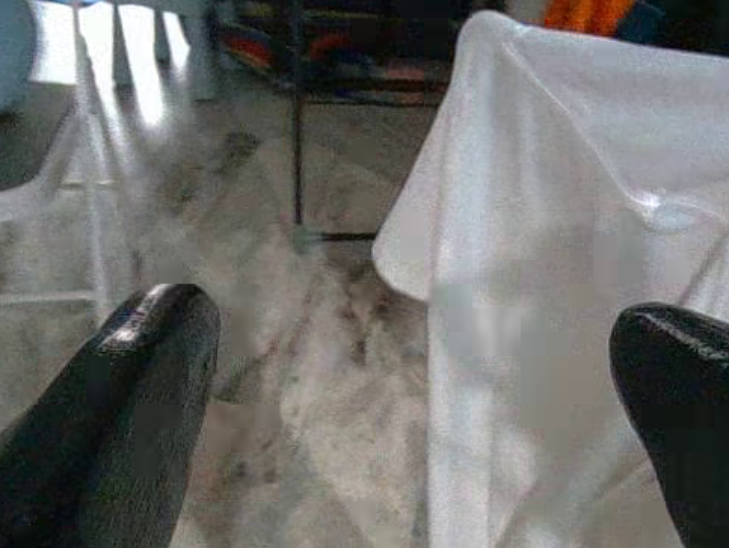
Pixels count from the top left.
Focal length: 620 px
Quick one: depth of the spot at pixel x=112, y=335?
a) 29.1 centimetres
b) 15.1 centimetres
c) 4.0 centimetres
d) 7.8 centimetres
d)
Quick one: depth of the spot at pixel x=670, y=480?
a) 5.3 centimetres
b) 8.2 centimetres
b)
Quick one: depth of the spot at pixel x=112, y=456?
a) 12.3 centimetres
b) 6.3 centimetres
b)
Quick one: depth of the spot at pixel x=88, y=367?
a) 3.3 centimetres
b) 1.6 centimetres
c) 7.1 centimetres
c)
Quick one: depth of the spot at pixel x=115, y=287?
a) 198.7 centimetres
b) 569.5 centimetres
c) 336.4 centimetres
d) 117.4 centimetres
d)
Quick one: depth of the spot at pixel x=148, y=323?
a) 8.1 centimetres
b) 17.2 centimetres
a)
